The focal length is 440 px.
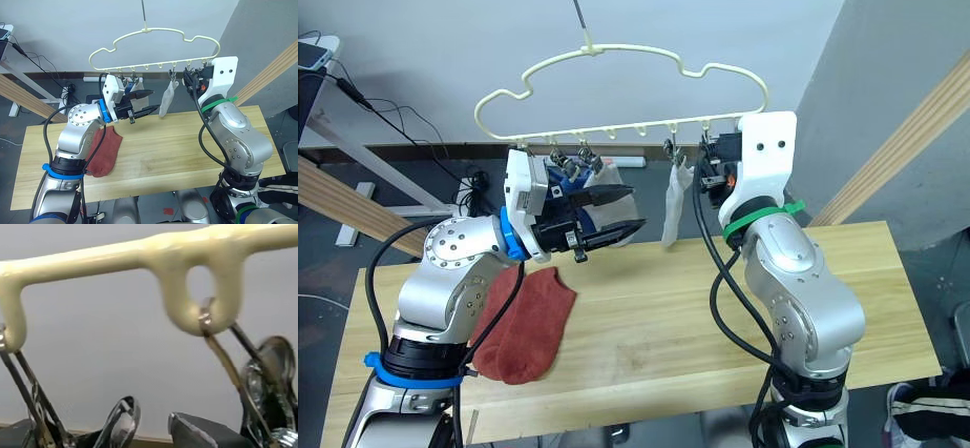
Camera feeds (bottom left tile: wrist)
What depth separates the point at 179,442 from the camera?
0.10 meters

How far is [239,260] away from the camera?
0.10m

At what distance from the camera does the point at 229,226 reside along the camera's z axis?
93mm

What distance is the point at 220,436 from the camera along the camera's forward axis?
0.09m

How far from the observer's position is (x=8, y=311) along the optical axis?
4.15 inches

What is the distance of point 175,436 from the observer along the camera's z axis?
0.340ft

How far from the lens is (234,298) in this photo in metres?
0.10

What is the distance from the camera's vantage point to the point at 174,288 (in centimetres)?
10.0

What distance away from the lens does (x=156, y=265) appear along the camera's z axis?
3.82 inches
